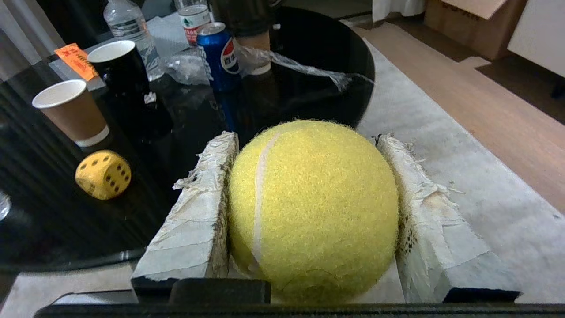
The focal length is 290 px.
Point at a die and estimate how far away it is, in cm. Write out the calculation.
Position in the image: (103, 175)
Opposite edges: (84, 159), (123, 190)
Size in the image = sqrt((123 - 84)^2 + (190 - 159)^2) = 50 px
Real size ≈ 6.8 cm
Distance = focal length * real size / size in the image = 290 * 6.8 / 50 = 39.4 cm
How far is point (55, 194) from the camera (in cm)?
42.9
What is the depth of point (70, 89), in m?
0.474
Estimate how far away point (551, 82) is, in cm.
117.4
